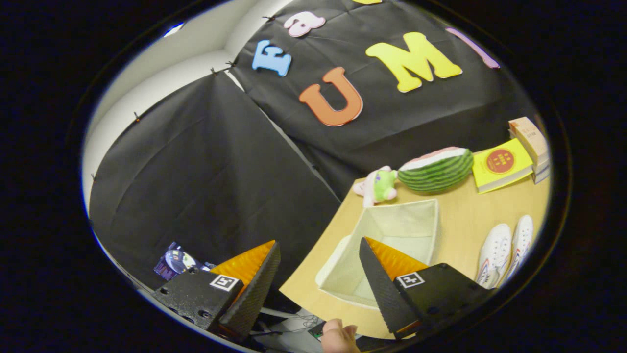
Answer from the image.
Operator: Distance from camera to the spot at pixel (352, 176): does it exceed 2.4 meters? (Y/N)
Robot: N
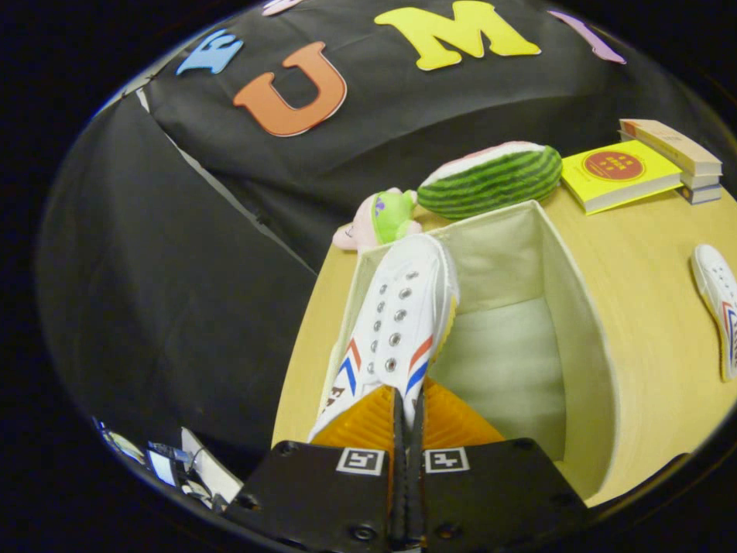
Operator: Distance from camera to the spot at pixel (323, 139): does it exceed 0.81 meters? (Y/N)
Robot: N
